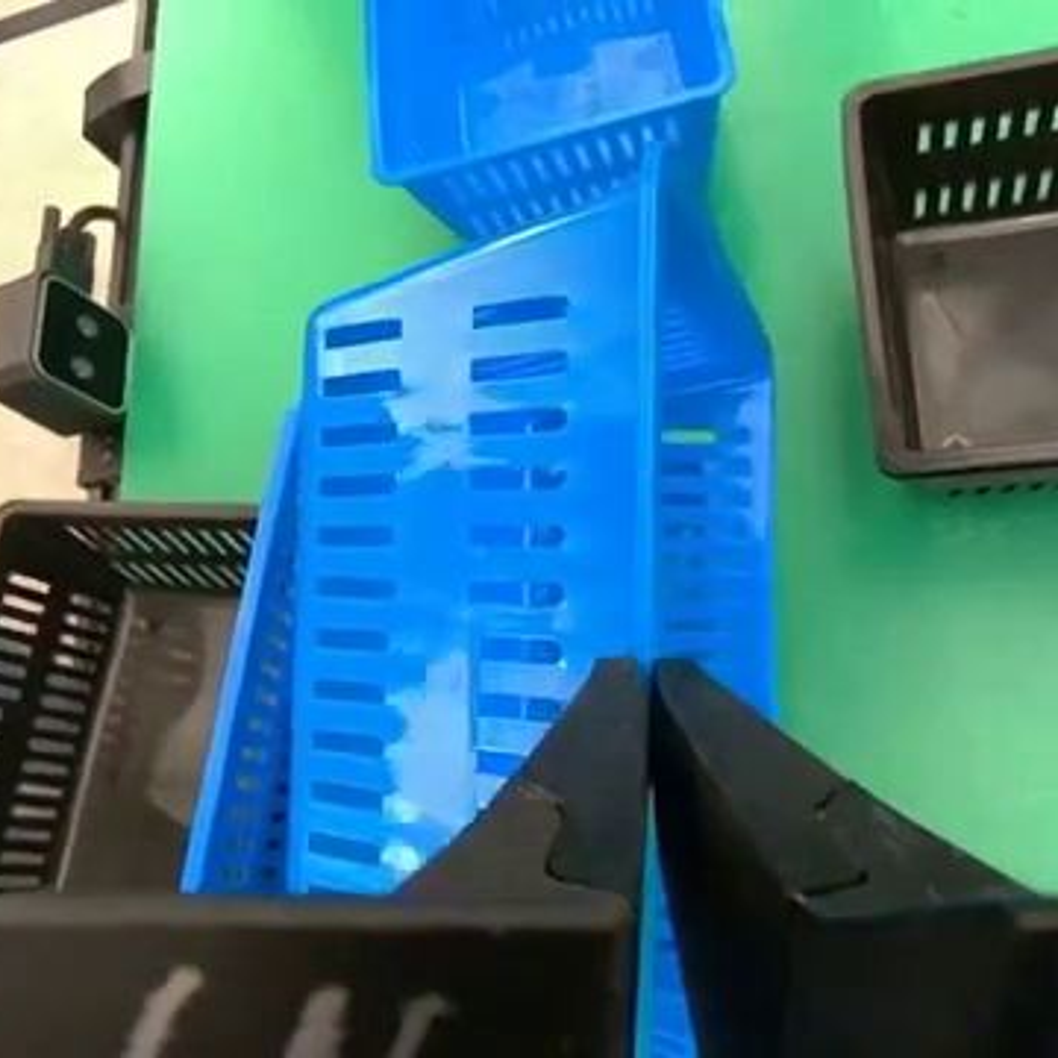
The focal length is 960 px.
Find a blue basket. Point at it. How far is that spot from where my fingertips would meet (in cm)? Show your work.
Where the fingertips would meet: at (641, 701), depth ≈ 10.9 cm
Blue basket: at (533, 89), depth ≈ 36.1 cm
Forward = object depth - fingertip depth = 36.1 - 10.9 = 25.2 cm
Right of the fingertips ≈ -1.6 cm
Down from the fingertips ≈ -18.8 cm
Total distance = √(forward² + right² + down²) = √(25.2² + (-1.6)² + (-18.8)²) = 31.5 cm
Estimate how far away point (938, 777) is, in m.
0.256
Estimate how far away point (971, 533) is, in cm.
27.3
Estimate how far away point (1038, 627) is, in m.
0.260
